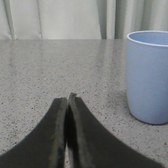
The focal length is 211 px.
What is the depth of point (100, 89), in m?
0.356
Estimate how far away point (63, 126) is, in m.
0.085
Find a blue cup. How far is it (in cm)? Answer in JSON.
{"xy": [160, 76], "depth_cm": 23.4}
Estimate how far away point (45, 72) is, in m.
0.428
